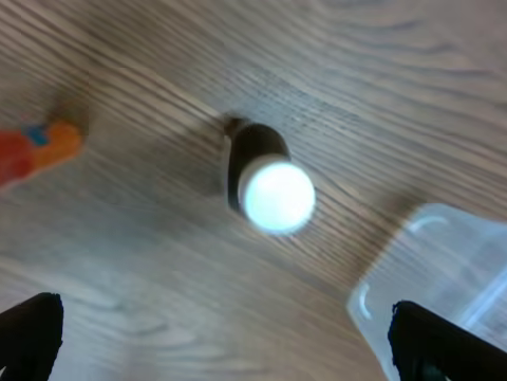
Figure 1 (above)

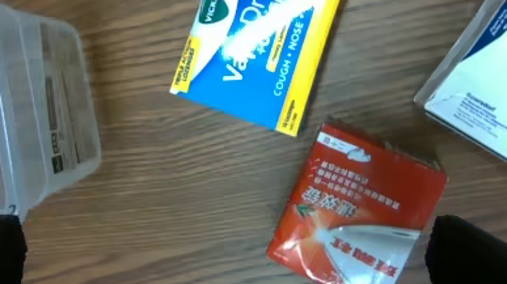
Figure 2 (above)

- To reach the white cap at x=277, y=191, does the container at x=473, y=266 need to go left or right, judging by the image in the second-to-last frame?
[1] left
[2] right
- 1
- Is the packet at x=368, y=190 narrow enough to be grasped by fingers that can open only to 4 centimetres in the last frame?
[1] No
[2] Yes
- 1
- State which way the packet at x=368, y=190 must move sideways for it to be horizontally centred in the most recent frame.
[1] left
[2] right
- 1
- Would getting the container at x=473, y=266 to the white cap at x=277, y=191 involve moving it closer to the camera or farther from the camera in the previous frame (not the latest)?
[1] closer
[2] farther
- 1
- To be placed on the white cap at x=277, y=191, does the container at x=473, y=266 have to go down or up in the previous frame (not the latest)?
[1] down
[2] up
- 2
